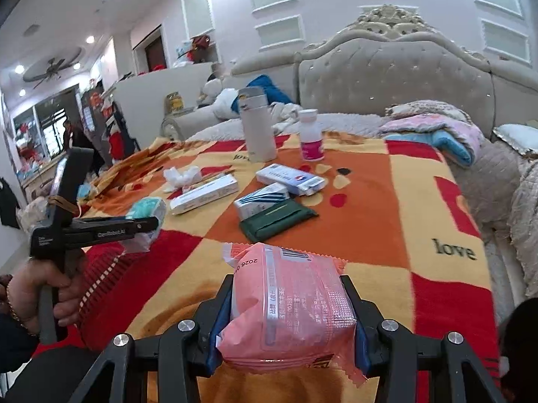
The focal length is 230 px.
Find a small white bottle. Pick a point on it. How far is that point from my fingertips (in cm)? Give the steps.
Where the fingertips would meet: pixel (284, 286), depth ≈ 12.9 cm
Small white bottle: pixel (311, 137), depth ≈ 43.8 cm
Forward = object depth - fingertip depth = 43.8 - 12.9 = 30.9 cm
Right of the fingertips ≈ 5.7 cm
Down from the fingertips ≈ -20.9 cm
Straight-line distance = sqrt(forward^2 + right^2 + down^2) = sqrt(30.9^2 + 5.7^2 + (-20.9)^2) = 37.7 cm
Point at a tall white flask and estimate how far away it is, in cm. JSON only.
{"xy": [257, 126], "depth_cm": 46.0}
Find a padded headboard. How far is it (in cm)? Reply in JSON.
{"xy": [393, 70], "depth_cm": 111.9}
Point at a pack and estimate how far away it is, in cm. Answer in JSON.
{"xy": [147, 208], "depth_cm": 27.2}
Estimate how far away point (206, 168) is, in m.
0.537
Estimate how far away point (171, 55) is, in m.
2.061
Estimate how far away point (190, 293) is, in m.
0.218
